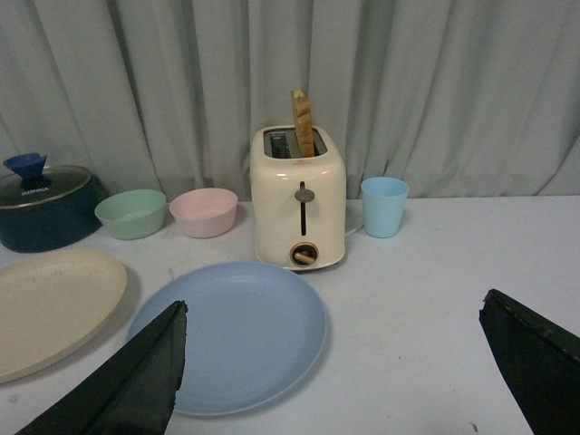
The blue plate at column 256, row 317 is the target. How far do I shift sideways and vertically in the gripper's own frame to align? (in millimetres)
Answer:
left 51 and down 258
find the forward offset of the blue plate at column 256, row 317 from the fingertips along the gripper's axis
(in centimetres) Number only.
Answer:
25.3
